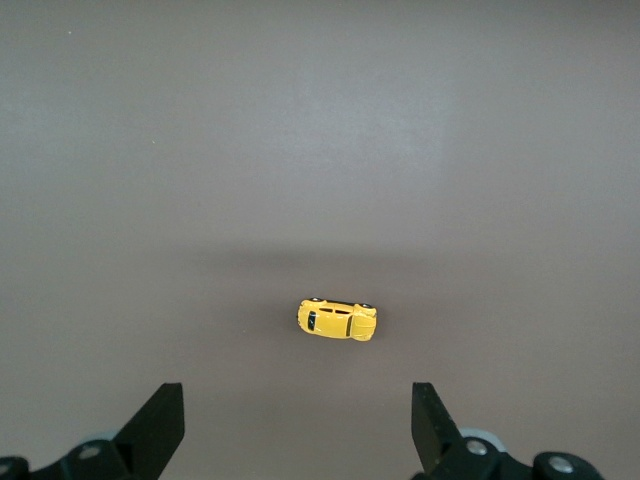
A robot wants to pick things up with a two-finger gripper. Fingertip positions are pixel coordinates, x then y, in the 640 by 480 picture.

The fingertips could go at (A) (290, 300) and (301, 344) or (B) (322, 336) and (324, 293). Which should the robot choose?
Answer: B

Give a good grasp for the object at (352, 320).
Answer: [[338, 344], [346, 290]]

